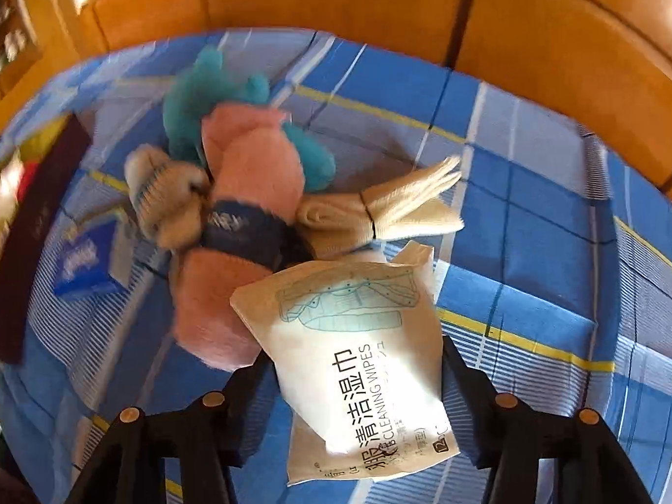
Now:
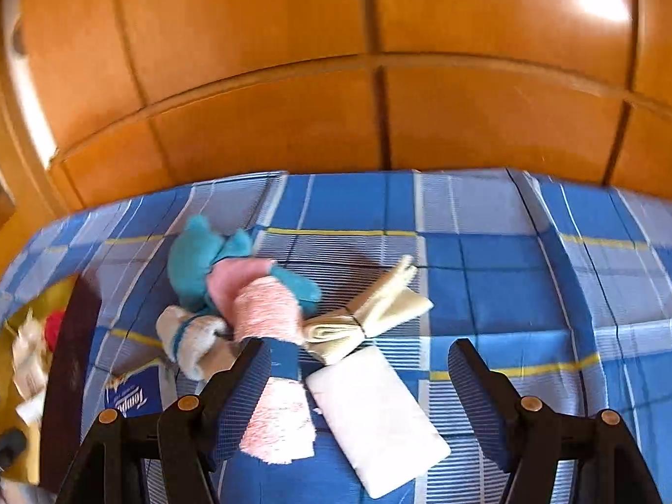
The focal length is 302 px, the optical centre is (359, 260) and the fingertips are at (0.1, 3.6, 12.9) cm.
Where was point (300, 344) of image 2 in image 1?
[288, 223]
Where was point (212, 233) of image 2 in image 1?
[225, 73]
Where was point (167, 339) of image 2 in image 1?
[134, 185]
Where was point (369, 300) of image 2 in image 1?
[390, 194]
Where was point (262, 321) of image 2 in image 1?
[249, 180]
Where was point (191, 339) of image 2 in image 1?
[160, 190]
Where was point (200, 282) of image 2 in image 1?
[194, 125]
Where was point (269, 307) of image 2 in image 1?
[263, 166]
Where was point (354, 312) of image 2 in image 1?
[369, 203]
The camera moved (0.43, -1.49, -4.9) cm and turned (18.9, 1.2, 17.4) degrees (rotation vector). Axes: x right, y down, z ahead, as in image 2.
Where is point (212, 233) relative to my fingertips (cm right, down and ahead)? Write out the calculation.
Match in image 1: (225, 73)
Lens distortion: too large to triangulate
Depth ≈ 24.4 cm
Right of the camera ≈ -12.9 cm
Down from the camera ≈ -2.4 cm
From the fingertips = (right, down, depth) - fingertips = (-12.9, -2.4, 24.4) - (0.1, 3.6, 12.9) = (-13.0, -6.0, 11.5) cm
Between the fingers? no
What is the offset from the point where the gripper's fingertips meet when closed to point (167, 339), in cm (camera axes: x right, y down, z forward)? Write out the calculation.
Match in image 1: (134, 185)
Lens distortion: too large to triangulate
Depth ≈ 18.5 cm
Right of the camera ≈ -14.2 cm
Down from the camera ≈ 5.8 cm
From the fingertips = (right, down, depth) - fingertips = (-14.2, 5.8, 18.5) - (0.1, 3.6, 12.9) = (-14.3, 2.2, 5.6) cm
Between the fingers? no
